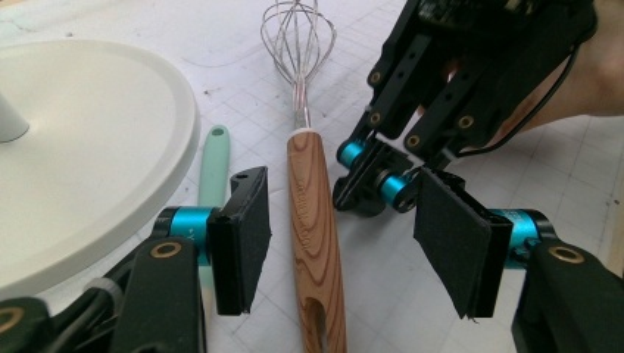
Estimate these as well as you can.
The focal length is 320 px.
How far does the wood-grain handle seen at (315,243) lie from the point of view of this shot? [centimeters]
I'd estimate 14.1 centimeters.

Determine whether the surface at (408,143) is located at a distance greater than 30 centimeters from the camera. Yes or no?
No

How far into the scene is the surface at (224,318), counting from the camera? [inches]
5.5 inches, roughly.

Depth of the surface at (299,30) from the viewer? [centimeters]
Estimated at 29.9 centimeters.

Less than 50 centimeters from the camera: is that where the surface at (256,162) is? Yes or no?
Yes

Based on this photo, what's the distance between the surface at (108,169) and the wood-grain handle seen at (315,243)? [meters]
Roughly 0.122 meters in a straight line.

